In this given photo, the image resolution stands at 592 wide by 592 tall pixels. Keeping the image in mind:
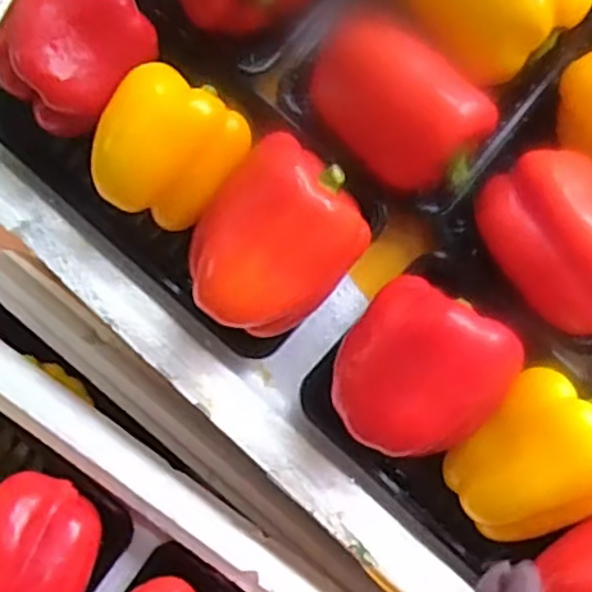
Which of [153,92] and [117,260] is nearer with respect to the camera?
[153,92]

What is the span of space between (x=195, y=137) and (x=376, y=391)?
17.7 centimetres

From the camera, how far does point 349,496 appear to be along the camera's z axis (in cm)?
45.2

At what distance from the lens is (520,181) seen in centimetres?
42.5

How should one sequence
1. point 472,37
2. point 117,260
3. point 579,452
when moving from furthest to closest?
point 117,260, point 472,37, point 579,452

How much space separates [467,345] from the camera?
1.283 ft

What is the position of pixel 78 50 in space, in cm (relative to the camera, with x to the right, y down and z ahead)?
(-12.3, -13.9, 42.0)

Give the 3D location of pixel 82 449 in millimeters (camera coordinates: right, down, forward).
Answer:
(-136, 97, 466)

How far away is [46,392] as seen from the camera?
0.498 m

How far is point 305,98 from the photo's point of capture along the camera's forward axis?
468 millimetres

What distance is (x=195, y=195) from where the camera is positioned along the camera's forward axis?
43.9 centimetres

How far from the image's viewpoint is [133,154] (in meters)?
0.425

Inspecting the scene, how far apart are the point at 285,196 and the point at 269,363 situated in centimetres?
12.7

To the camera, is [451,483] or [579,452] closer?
[579,452]

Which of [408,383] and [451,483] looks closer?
[408,383]

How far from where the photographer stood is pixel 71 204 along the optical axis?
482 mm

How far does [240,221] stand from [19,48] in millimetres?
158

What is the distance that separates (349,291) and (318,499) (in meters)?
0.132

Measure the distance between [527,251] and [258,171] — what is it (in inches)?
6.24

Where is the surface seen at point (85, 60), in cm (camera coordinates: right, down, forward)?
(-12.0, -13.4, 42.3)

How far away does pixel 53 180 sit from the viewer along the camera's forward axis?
1.585 feet

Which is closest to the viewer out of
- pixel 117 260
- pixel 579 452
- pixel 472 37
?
pixel 579 452

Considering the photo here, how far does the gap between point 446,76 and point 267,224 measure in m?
0.134
